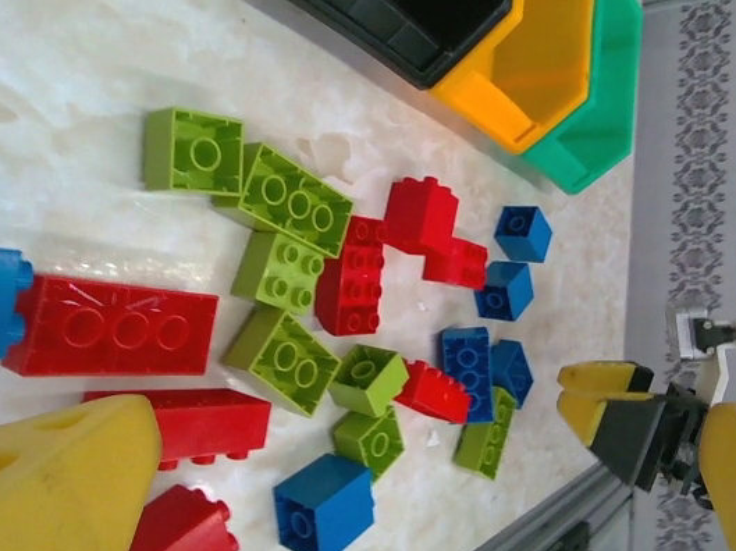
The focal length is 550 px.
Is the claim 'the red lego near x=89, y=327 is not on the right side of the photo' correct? yes
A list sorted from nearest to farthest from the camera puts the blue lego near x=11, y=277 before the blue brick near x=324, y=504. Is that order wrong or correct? correct
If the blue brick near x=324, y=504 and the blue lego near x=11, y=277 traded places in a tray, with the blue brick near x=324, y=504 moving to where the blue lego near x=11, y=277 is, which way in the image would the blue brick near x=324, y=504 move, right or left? left
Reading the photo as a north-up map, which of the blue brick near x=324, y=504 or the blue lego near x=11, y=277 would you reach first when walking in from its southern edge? the blue brick
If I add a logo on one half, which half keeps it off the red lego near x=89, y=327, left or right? right
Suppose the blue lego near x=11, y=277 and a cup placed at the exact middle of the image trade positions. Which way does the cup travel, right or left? left
